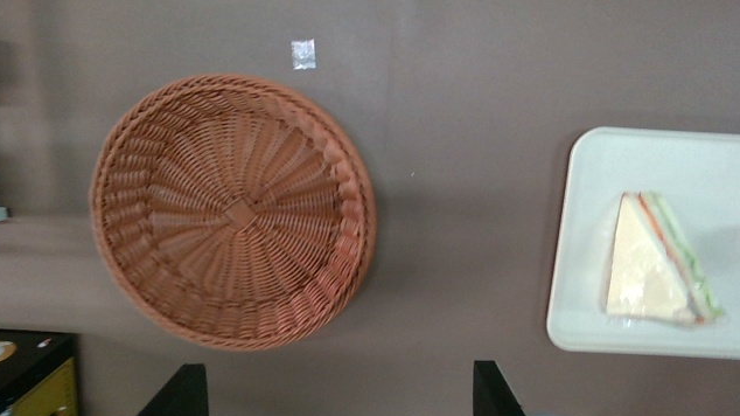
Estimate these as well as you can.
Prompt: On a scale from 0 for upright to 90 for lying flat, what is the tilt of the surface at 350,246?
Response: 29°

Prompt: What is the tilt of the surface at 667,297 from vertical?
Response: 8°

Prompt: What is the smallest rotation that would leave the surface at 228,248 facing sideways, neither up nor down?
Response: 88°

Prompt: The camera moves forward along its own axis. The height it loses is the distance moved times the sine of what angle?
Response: 78°

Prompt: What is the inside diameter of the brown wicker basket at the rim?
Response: 10.7in

